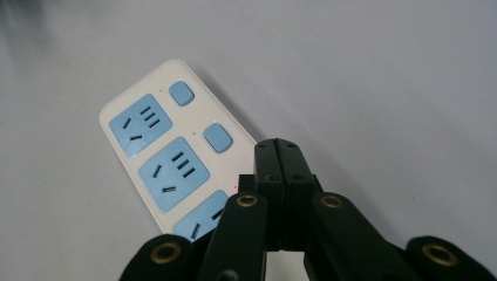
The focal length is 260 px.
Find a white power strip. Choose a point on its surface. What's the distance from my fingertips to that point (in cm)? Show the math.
Where the fingertips would meet: at (268, 159), depth ≈ 11.2 cm
White power strip: at (183, 144), depth ≈ 15.0 cm
Ahead = object depth - fingertip depth = 15.0 - 11.2 = 3.8 cm
Right of the fingertips ≈ -4.7 cm
Down from the fingertips ≈ -0.6 cm
Distance = √(ahead² + right² + down²) = √(3.8² + (-4.7)² + (-0.6)²) = 6.1 cm
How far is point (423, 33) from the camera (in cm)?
18.3
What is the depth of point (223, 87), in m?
0.196
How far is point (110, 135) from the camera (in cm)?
16.2
